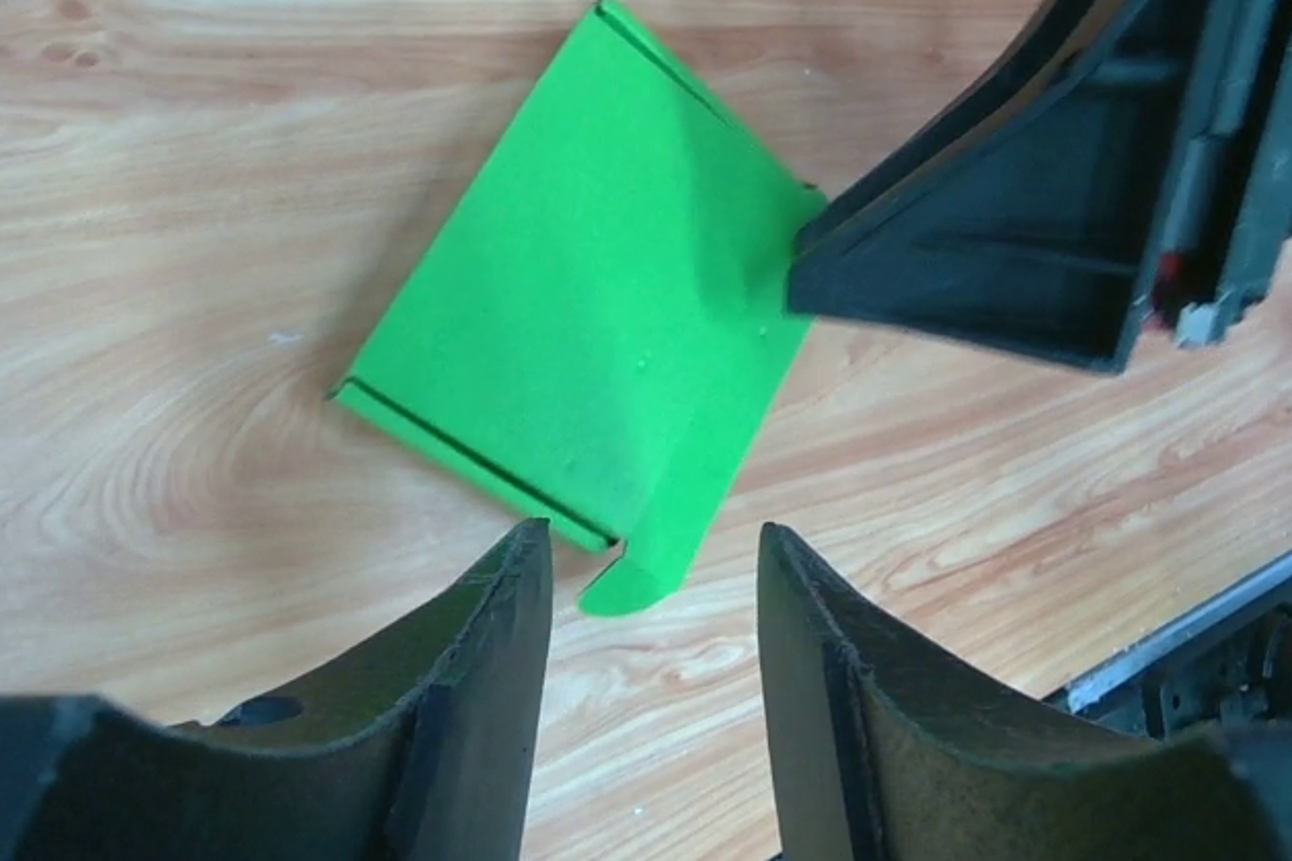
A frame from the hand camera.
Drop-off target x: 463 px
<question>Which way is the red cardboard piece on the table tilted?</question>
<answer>The cardboard piece on the table is green, not red.</answer>
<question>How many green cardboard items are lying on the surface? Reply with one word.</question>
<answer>One</answer>
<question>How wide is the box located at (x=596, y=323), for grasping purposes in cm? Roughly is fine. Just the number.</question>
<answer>10</answer>
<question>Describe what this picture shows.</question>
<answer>A flat green folded cardboard item lies on a wood-grain surface, with dark gripper jaws at the bottom and another dark, pointed gripper-like part reaching in from the upper right.</answer>
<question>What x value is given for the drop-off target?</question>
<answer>463 px</answer>
